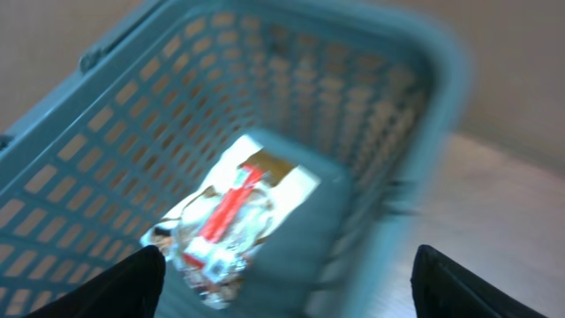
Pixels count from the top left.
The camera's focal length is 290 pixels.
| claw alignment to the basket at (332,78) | right: 54 millimetres and up: 14 millimetres |
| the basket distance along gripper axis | 254 millimetres |
